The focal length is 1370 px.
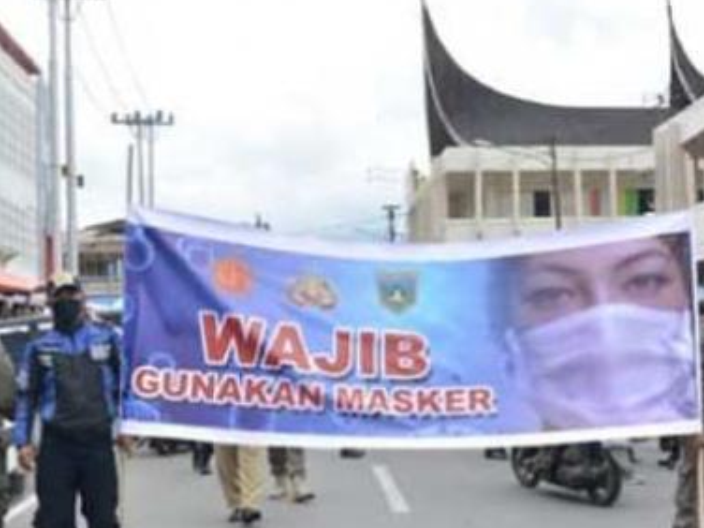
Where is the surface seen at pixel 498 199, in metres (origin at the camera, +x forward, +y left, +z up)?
(66.42, -7.15, 3.13)

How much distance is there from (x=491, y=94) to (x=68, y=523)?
62.7 metres

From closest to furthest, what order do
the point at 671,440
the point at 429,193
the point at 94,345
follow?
1. the point at 94,345
2. the point at 671,440
3. the point at 429,193

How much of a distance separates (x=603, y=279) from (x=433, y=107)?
61.6m

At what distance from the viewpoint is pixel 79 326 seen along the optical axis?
758 centimetres

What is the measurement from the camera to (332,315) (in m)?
8.25

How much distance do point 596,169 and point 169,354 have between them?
2324 inches

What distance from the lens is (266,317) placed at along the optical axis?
8.22 m

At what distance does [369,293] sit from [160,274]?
1.26 meters

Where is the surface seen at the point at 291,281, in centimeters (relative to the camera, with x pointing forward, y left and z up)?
(828, 37, -11)

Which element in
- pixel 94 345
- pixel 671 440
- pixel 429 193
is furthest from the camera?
pixel 429 193

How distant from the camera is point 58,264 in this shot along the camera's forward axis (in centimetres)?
4419

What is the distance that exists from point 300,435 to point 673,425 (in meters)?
2.17

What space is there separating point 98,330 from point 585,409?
2879 mm

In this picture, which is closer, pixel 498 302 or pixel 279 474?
pixel 498 302

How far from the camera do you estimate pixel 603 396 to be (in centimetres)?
806

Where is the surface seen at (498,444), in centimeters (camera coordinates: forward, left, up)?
(802, -87, -106)

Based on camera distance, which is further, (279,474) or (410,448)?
(279,474)

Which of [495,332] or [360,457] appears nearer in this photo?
[495,332]

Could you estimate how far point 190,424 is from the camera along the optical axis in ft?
26.3

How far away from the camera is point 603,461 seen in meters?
11.4

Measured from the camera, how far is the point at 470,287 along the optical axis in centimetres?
826

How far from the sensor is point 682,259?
8.04 meters
